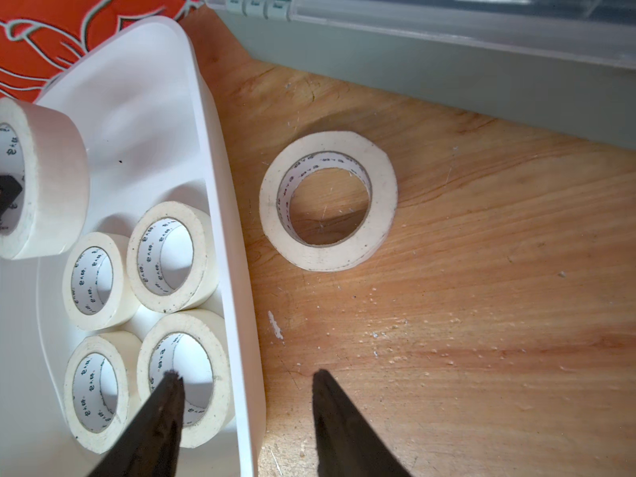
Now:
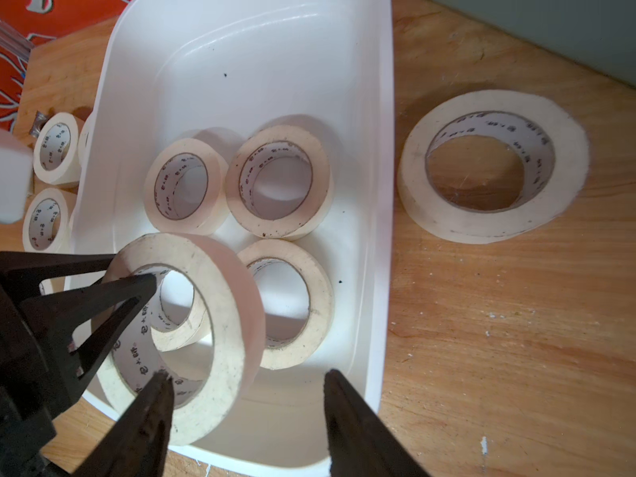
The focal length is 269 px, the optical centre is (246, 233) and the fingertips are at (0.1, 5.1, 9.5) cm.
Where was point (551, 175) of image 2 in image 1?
[372, 199]
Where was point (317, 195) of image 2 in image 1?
[199, 261]
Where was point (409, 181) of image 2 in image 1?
[268, 230]
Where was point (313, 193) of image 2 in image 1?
[196, 261]
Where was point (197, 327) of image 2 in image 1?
[124, 420]
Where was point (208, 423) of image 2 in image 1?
out of view
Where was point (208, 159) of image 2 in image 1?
[109, 249]
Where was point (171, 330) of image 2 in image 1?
[105, 429]
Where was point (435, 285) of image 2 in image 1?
[324, 316]
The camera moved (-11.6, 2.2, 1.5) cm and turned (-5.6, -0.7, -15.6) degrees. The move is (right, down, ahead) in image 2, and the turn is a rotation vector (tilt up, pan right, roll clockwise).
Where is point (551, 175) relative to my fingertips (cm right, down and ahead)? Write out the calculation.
Match in image 1: (372, 199)
Lens distortion: small
Without the rotation = (372, 199) rotated by (5.6, 0.7, 15.6) degrees = (386, 208)
Shift in x = 386 - 551 = -165 px
Pixels from centre = 386 - 246 = 140 px
Depth = (focal length * move right - pixels from centre * move ahead) / shift = (269 * (-11.6) - 140 * 1.5) / (-165) = (-3120.4 - 210) / (-165) = -3330.4 / (-165) = 20.2 cm
Right of the camera ~ 23.1 cm
Down from the camera ~ -4.0 cm
From the fingertips = (right, down, depth) - fingertips = (23.1, -4.0, 20.2) - (0.1, 5.1, 9.5) = (23.0, -9.1, 10.7) cm
Would the fingertips close on that exact spot? no
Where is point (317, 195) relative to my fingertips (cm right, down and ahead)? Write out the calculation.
Match in image 1: (199, 261)
Lens distortion: small
Without the rotation = (199, 261) rotated by (5.6, 0.7, 15.6) degrees = (200, 222)
Shift in x = 200 - 317 = -117 px
Pixels from centre = 200 - 246 = -46 px
Depth = (focal length * move right - pixels from centre * move ahead) / shift = (269 * (-11.6) - (-46) * 1.5) / (-117) = (-3120.4 - (-69)) / (-117) = -3051.4 / (-117) = 26.1 cm
Right of the camera ~ 6.9 cm
Down from the camera ~ -3.5 cm
From the fingertips = (right, down, depth) - fingertips = (6.9, -3.5, 26.1) - (0.1, 5.1, 9.5) = (6.8, -8.6, 16.6) cm
Would the fingertips close on that exact spot? no
